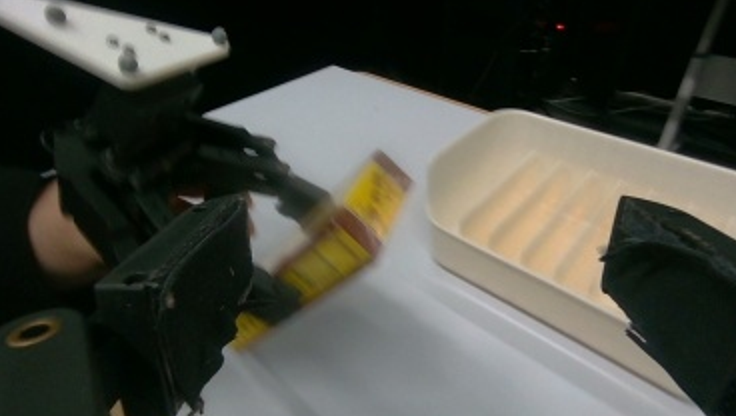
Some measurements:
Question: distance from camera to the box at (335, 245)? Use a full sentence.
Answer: The box at (335, 245) lies at roughly 0.172 metres from the camera.

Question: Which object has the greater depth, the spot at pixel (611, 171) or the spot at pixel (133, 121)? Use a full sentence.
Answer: Comparing the spot at pixel (611, 171) with the spot at pixel (133, 121), the object at greater depth is the spot at pixel (611, 171).

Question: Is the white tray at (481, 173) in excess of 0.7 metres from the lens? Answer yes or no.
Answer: no

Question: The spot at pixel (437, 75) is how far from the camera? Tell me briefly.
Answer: The depth of the spot at pixel (437, 75) is 1.648 metres.

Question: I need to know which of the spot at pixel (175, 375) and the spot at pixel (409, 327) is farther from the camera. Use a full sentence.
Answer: For the spot at pixel (175, 375) versus the spot at pixel (409, 327), the deeper object is the spot at pixel (409, 327).

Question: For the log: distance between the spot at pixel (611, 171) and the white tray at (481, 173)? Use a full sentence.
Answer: The direct distance between the spot at pixel (611, 171) and the white tray at (481, 173) works out to 0.106 metres.

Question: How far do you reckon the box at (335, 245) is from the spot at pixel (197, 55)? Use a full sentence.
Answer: The estimated distance from the spot at pixel (197, 55) to the box at (335, 245) is 0.099 metres.

